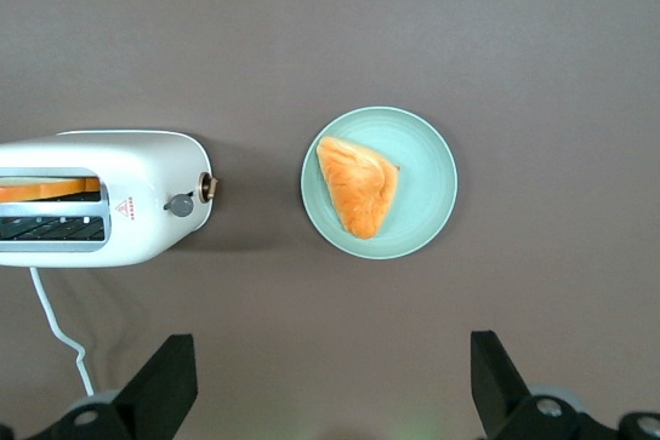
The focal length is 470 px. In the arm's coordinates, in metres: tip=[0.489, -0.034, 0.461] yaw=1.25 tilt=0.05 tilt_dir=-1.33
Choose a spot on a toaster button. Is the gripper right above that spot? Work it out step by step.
Toaster button: pixel (181, 204)
Spot straight below the gripper: (374, 158)
Error right in the picture ≈ -0.199 m
Error up in the picture ≈ -0.030 m
Picture right, in the arm's axes = (cos(yaw), sin(yaw)) = (cos(1.25), sin(1.25)) = (0.315, 0.949)
Picture up, in the arm's axes = (-sin(yaw), cos(yaw)) = (-0.949, 0.315)
Move = error right × picture right + error up × picture up = -0.199 × (0.315, 0.949) + (-0.030) × (-0.949, 0.315) = (-0.034, -0.198) m
New position = tip + move = (0.489, -0.034) + (-0.034, -0.198) = (0.455, -0.232) m
Distance to move = √((-0.034)² + (-0.198)²) = 0.201 m
Lined up (within 0.02 m)? 0.201 ≥ 0.02, so no
